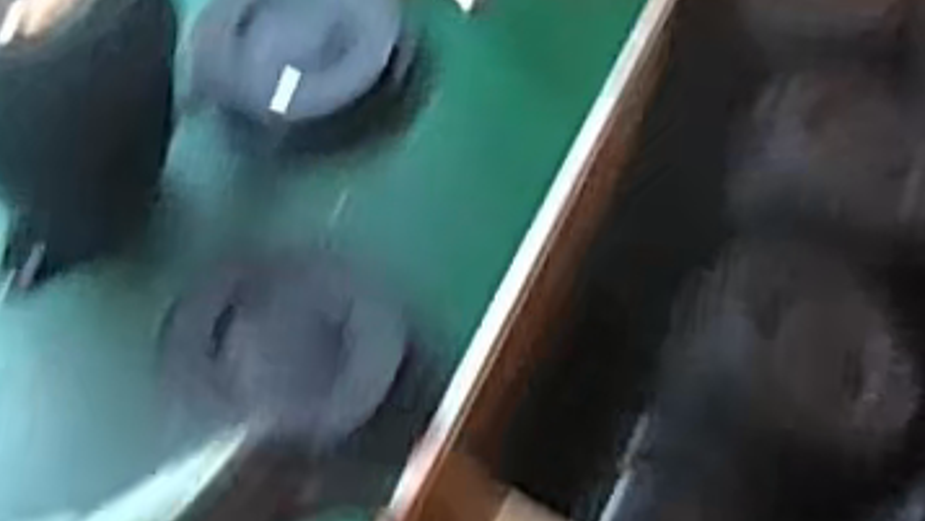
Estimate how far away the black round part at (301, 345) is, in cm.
70.9
